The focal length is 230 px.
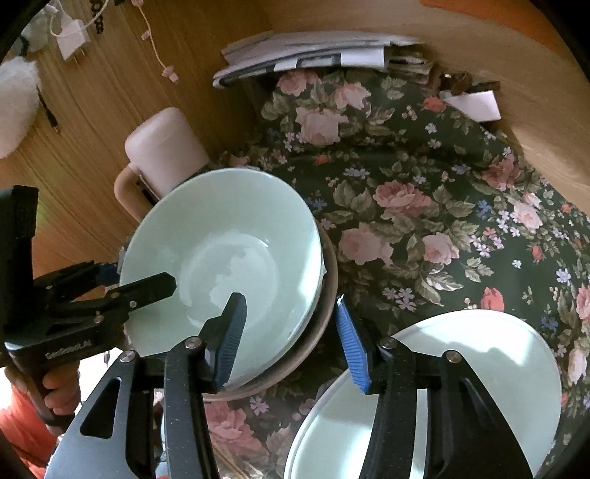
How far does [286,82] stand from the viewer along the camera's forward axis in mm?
205

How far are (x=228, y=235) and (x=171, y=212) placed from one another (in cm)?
5.2

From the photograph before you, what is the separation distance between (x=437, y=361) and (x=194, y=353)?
8.9cm

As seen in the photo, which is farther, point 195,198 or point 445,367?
point 195,198

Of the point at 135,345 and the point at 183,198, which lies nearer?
the point at 135,345

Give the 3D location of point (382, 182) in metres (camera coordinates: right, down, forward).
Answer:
(0.100, -0.066, 0.224)

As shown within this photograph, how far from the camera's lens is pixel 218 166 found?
0.822ft

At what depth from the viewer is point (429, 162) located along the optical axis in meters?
0.22

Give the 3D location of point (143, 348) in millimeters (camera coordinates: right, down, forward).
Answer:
(-95, 68, 116)

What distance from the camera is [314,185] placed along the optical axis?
0.25 m

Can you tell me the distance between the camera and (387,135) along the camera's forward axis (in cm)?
20.2

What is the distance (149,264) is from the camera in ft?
0.52

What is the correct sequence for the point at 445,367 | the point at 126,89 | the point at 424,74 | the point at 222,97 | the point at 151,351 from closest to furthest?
the point at 445,367, the point at 151,351, the point at 424,74, the point at 126,89, the point at 222,97

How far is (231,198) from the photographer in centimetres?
16.9

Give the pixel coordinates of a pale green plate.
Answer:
(507,381)

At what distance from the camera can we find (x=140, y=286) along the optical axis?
0.13 meters

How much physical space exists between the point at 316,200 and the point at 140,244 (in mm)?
175

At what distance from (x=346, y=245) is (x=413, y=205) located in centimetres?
8.2
